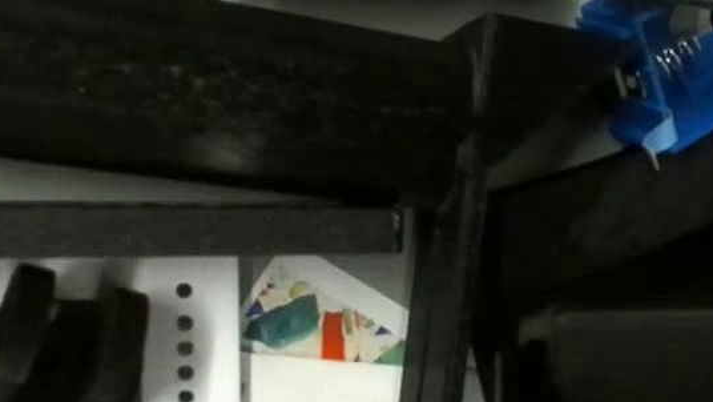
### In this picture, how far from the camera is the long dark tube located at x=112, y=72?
20.8 cm

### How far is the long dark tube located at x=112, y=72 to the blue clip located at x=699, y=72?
14.3 cm

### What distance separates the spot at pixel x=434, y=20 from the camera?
24.7 cm

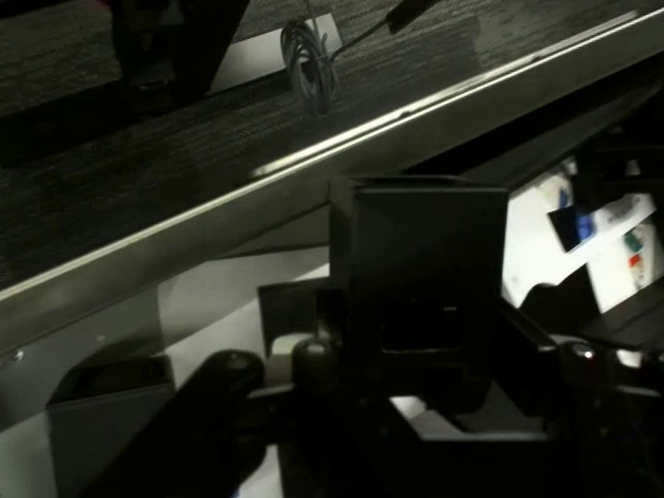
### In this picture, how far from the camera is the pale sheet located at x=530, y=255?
28.1 cm

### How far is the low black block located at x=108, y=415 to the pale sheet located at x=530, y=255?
22.1 cm

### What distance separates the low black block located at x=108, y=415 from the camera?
18.2 cm

